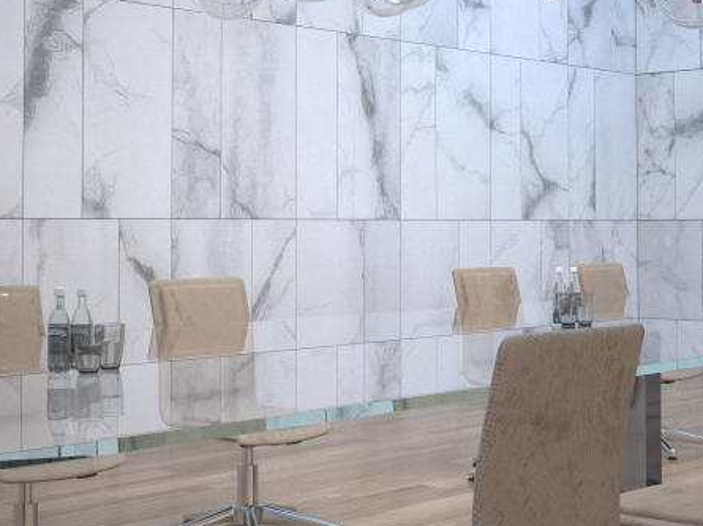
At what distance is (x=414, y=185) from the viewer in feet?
32.3

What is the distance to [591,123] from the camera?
11.4m

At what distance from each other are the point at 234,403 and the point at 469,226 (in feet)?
24.3

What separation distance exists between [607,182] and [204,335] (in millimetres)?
7283

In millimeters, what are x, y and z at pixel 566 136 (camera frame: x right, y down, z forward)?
(1723, -1012, 11127)

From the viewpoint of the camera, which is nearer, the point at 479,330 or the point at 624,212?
the point at 479,330

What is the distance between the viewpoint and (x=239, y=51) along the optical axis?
28.4 ft

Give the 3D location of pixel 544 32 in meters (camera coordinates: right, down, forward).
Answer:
(1.52, -1.82, 10.90)

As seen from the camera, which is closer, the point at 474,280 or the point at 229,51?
the point at 474,280

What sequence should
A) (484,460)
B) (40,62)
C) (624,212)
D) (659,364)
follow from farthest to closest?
(624,212)
(40,62)
(659,364)
(484,460)

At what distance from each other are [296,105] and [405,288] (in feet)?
5.25

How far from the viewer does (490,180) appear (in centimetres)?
1044

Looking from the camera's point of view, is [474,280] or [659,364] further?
[474,280]

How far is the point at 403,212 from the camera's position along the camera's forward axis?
975cm

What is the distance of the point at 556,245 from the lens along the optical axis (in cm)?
1105

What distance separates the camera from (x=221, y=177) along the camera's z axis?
8.57 meters

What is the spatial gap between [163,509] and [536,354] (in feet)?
12.0

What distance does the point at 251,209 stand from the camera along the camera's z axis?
28.7ft

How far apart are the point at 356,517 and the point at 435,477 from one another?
3.18ft

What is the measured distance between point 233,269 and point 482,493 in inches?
237

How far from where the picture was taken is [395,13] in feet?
16.6

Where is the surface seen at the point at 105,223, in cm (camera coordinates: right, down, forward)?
(-138, -23, 797)

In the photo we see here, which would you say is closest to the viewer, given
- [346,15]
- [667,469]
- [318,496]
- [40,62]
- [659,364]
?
[659,364]
